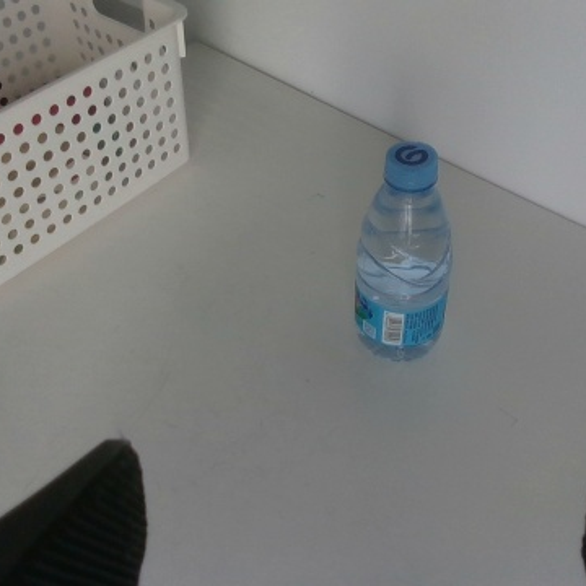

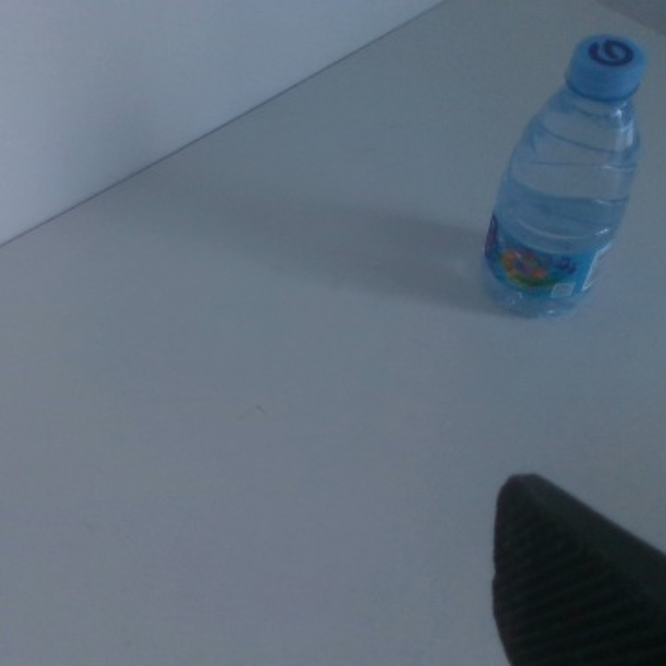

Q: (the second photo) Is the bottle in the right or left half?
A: Right
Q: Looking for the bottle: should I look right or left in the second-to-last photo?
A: Right
